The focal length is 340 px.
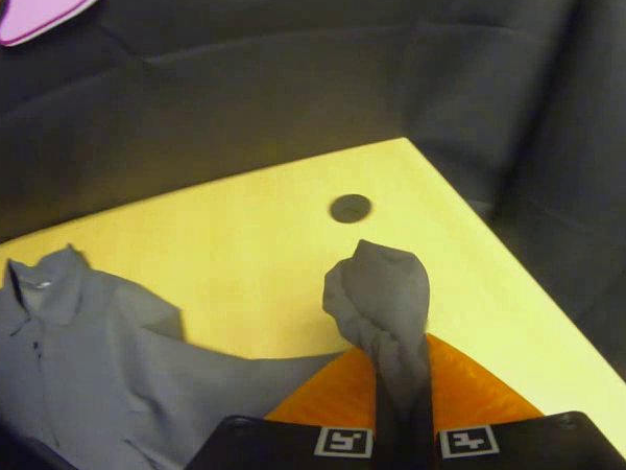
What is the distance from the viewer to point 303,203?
1.351 feet

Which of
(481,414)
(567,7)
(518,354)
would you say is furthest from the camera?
(567,7)

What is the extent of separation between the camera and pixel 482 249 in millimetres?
307

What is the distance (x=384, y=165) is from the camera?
0.45 m

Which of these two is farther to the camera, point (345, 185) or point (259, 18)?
point (345, 185)

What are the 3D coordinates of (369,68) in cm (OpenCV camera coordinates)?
(6.5, -24.6, 38.2)

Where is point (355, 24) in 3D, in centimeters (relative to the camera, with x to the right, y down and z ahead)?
(3.5, -27.7, 31.8)

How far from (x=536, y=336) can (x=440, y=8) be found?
0.44m

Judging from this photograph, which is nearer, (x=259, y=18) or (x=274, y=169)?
(x=259, y=18)

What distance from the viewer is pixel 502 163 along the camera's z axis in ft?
1.63

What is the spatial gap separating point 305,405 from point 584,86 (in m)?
0.55

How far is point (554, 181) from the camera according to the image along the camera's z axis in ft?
1.45

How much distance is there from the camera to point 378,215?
372mm

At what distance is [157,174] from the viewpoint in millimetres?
455

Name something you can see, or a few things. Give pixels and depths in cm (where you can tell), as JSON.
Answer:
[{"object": "sleeve cuff", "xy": [378, 292]}, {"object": "table", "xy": [226, 249], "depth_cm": 37.7}]

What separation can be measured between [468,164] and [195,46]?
0.47 meters

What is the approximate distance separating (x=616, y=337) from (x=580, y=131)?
49.0 centimetres

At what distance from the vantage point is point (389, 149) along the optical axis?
0.47 meters
